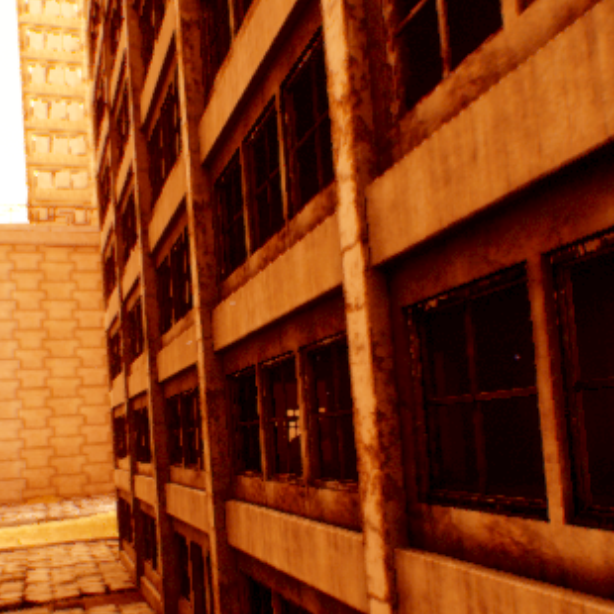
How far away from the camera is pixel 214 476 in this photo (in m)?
9.53

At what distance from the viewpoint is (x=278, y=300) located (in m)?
7.43

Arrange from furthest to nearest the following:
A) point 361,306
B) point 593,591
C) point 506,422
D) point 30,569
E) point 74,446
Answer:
point 74,446, point 30,569, point 506,422, point 361,306, point 593,591

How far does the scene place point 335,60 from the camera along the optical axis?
6.02m

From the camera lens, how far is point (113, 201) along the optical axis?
2004 cm

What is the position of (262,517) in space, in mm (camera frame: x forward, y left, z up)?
(7903, 598, -2763)

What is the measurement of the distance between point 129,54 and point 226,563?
1228cm

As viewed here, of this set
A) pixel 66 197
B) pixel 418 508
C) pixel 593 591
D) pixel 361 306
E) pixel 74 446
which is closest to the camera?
pixel 593 591

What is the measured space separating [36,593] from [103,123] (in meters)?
15.7

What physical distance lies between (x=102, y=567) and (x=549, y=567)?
68.1 feet

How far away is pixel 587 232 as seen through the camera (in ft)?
12.1

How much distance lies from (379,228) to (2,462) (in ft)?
133

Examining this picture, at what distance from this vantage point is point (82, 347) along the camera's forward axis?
42.4m

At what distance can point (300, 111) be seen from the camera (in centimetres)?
976

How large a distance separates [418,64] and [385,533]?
630cm

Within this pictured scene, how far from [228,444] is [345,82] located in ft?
19.0

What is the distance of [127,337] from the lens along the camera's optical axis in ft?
63.2

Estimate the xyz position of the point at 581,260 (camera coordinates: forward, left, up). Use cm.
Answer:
(382, -149, 22)

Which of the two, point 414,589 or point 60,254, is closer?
point 414,589

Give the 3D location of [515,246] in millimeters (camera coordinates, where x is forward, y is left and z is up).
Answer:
(4173, -1247, 327)

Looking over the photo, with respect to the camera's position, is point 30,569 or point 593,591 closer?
point 593,591

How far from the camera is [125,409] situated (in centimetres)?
1898

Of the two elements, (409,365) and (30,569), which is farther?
(30,569)
